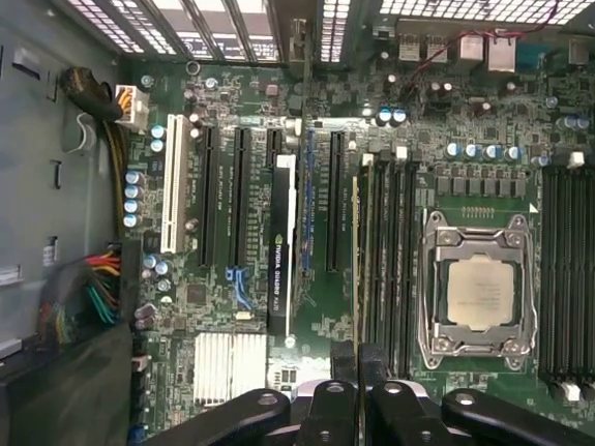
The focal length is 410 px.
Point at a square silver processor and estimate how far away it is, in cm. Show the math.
Position in the image: (477, 308)
Opposite edges: (477, 228), (477, 356)
Span in pixels = 356 - 228 = 128 px
True span ≈ 8.3 cm
Distance from the camera = focal length × true span / span in pixels = 410 × 8.3 / 128 = 26.6 cm
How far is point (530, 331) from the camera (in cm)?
26.8
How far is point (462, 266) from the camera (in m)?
0.26
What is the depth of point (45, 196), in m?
0.20
